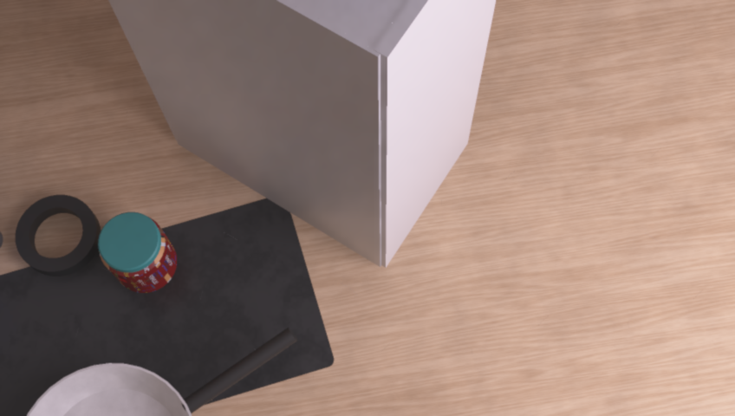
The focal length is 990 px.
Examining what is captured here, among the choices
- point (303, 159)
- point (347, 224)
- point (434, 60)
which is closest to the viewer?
point (434, 60)

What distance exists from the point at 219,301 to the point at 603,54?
0.690 metres

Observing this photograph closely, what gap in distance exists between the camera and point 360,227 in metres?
1.293

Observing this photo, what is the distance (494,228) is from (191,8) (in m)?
0.612

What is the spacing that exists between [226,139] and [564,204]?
49.7 cm

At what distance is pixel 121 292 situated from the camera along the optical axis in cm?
139.7

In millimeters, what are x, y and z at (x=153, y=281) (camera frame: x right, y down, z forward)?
(-293, 100, 1356)

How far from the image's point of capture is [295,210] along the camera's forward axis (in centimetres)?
140.6

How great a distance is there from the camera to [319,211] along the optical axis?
133.9cm

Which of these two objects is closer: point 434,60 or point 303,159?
point 434,60

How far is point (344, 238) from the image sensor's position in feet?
4.546

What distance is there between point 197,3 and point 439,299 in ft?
1.968

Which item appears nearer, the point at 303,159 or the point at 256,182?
the point at 303,159

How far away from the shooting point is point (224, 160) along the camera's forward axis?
4.604 feet

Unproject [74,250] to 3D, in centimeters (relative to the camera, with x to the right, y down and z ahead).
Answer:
(-41.2, 6.0, 139.4)

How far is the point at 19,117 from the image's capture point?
1.495 meters

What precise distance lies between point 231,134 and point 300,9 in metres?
0.447

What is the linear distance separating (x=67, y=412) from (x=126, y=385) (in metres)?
0.087

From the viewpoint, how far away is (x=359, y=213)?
1.243 metres

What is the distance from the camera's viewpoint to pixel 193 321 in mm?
1381

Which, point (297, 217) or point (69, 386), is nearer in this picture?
point (69, 386)

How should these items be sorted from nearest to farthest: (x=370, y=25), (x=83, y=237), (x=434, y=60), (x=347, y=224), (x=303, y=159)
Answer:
(x=370, y=25)
(x=434, y=60)
(x=303, y=159)
(x=347, y=224)
(x=83, y=237)

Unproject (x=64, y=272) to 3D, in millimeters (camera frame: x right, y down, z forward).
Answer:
(-427, 91, 1395)
